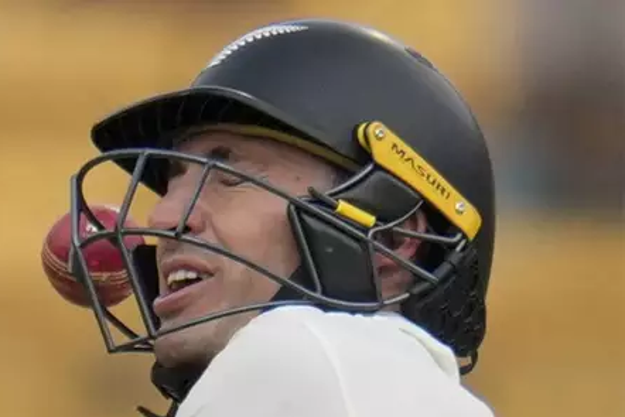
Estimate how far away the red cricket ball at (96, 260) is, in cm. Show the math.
Endpoints: (43, 242), (143, 242)
Real size: about 7.0 cm
Size in the image = 143 - 43 = 100 px
Focal length: about 14340 px
Distance from the camera = focal length * real size / size in the image = 14340 * 7.0 / 100 = 1003.8 cm
